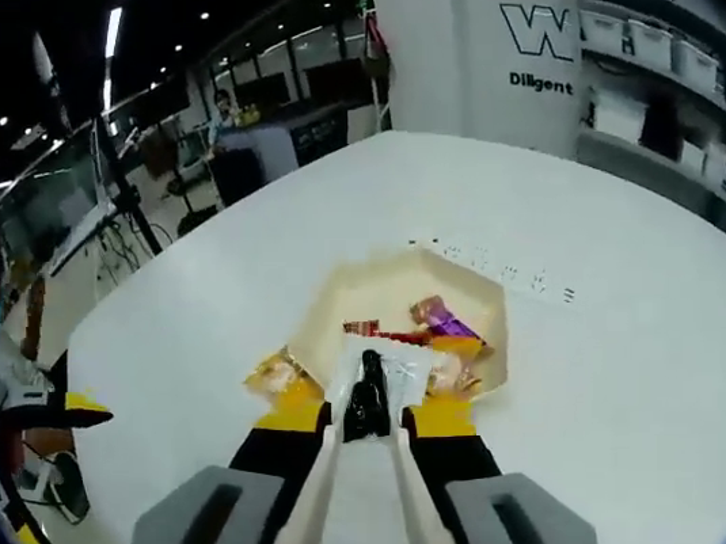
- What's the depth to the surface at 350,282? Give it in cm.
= 34.1
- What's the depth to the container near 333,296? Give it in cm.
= 32.5
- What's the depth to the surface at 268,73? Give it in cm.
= 366.6
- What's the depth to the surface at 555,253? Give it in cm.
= 35.4
